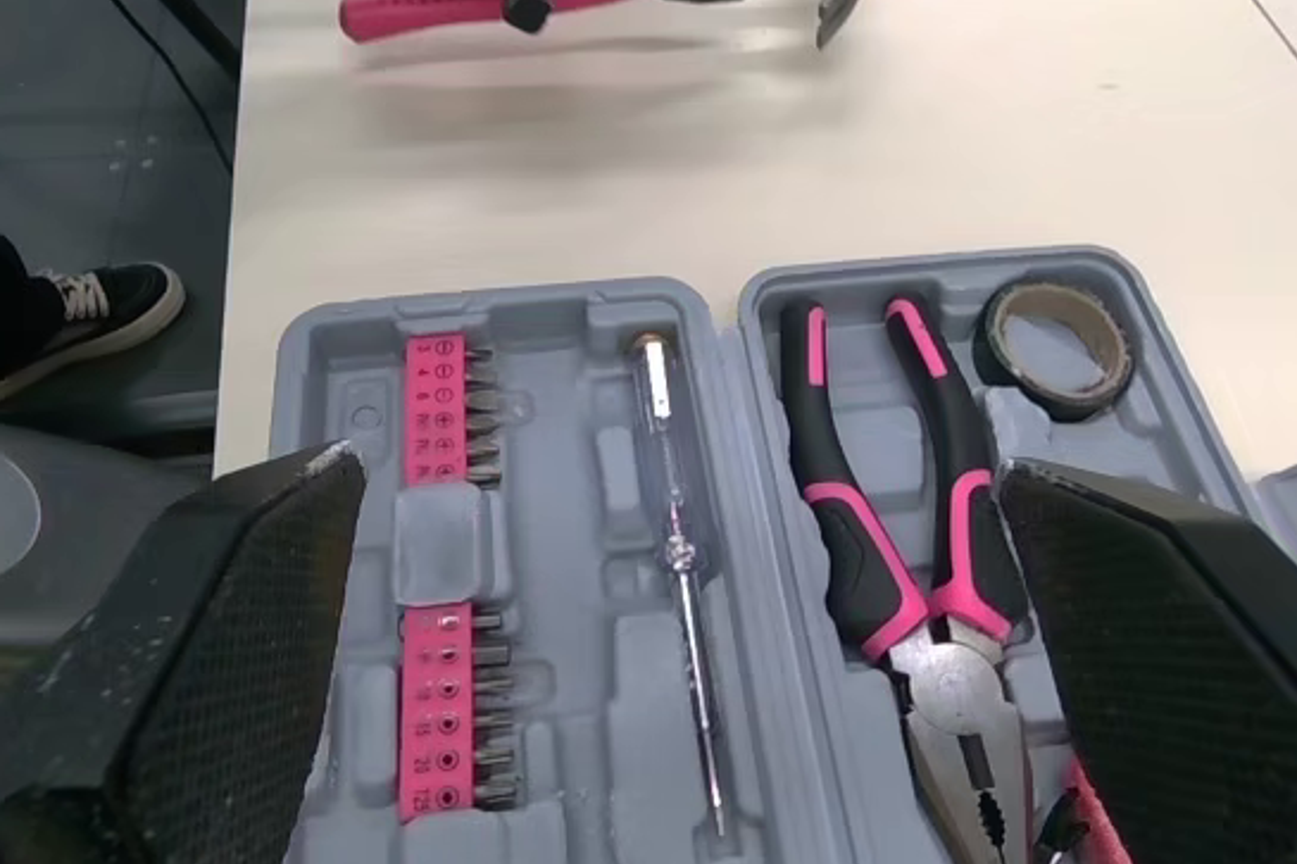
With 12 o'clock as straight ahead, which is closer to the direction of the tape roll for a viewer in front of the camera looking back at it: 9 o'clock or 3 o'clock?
9 o'clock
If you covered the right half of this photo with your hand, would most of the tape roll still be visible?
no
